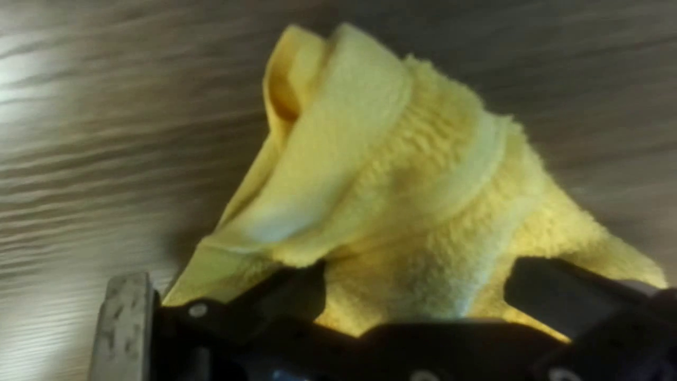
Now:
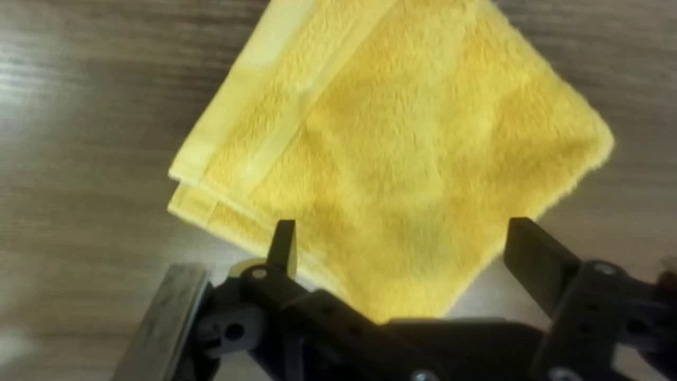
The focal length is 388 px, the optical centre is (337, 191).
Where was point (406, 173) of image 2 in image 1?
[482, 227]
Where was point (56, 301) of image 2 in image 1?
out of view
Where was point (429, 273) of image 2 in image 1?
hidden
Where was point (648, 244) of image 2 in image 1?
out of view
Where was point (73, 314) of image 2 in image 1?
out of view
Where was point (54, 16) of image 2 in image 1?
out of view
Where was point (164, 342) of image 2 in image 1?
on the gripper
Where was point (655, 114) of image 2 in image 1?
out of view
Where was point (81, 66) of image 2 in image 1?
out of view
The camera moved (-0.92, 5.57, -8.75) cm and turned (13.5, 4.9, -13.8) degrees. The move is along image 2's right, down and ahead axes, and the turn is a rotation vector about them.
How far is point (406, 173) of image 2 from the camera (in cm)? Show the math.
Match in image 1: (482, 227)
Lens distortion: small
With the camera's turn undone = (482, 227) rotated by (-13.5, -4.9, 13.8) degrees = (429, 352)
Parallax in y = 352 - 173 = 179 px
Pixels from centre = 352 - 191 = 161 px
Depth = (focal length * move down - pixels from centre * move ahead) / parallax = (388 * 5.57 - 161 * (-8.75)) / 179 = (2161.16 - (-1408.75)) / 179 = 3569.91 / 179 = 19.9 cm
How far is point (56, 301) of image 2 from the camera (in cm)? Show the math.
Match in image 1: out of view, so can't triangulate
Depth by eye ≈ 25.6 cm
